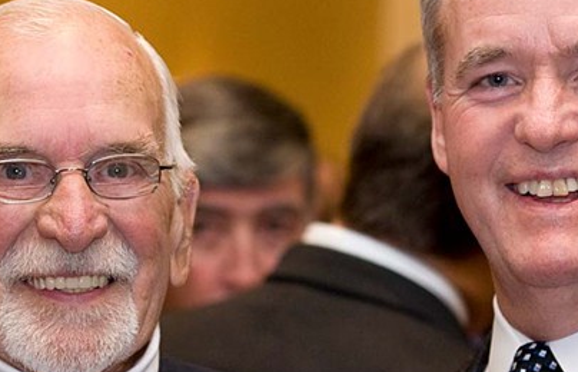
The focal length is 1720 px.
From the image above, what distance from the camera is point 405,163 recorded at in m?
3.42

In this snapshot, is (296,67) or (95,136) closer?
(95,136)

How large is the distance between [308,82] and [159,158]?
6.58 meters

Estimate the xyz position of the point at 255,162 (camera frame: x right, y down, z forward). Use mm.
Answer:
(-77, -54, 3943)

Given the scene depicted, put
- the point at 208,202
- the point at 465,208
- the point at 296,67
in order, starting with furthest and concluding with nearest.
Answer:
the point at 296,67 → the point at 208,202 → the point at 465,208

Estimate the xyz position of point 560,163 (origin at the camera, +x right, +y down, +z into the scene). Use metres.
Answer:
(0.35, -0.03, 2.18)

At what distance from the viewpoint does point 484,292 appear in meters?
3.57

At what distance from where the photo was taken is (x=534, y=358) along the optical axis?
2241 mm

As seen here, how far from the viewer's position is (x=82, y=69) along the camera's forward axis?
7.73 ft

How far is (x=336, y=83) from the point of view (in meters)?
9.07

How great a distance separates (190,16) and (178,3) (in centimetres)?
10

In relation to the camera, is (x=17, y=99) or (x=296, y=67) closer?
(x=17, y=99)

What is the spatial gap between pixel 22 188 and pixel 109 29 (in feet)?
0.86

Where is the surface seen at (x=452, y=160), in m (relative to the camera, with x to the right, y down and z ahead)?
(0.22, -0.03, 2.30)

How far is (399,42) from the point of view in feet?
29.6

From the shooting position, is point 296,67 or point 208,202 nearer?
point 208,202

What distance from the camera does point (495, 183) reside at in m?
2.23

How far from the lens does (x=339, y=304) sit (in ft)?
11.0

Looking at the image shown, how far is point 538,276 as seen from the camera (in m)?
2.18

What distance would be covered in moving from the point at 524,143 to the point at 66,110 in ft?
2.02

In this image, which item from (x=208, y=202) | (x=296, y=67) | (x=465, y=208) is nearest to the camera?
(x=465, y=208)

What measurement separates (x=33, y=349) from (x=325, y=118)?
265 inches

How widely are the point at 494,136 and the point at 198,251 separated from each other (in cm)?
192
